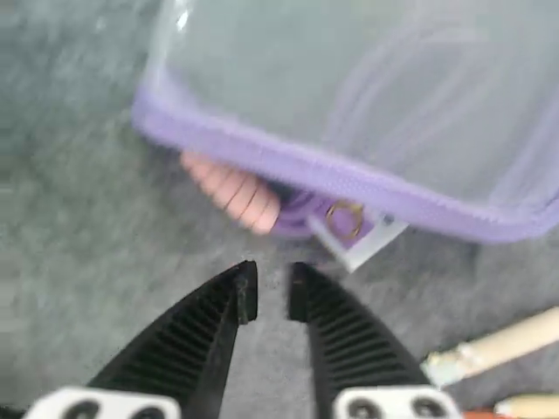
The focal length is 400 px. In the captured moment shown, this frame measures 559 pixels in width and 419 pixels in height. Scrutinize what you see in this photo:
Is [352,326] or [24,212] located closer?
[352,326]

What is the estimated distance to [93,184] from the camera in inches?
6.00

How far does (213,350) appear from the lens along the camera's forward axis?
0.304 ft

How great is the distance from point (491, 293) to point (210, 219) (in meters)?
0.125

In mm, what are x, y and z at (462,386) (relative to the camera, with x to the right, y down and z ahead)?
(92, 89, 196)

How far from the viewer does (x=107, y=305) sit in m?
0.174

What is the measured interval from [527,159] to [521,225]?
0.025m

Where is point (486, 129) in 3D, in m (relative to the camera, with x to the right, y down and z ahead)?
(0.077, -0.028, 0.146)

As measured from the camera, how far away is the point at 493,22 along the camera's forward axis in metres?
0.132

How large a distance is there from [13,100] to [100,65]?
0.034 m

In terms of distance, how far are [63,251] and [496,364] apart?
204 millimetres

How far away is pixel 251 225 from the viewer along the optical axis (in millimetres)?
151

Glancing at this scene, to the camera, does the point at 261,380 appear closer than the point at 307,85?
No

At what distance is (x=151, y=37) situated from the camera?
132mm

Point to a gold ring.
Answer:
(342, 219)

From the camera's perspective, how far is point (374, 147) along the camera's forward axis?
147 mm

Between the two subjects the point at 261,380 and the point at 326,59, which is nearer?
the point at 326,59

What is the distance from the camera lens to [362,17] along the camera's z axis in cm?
13.0
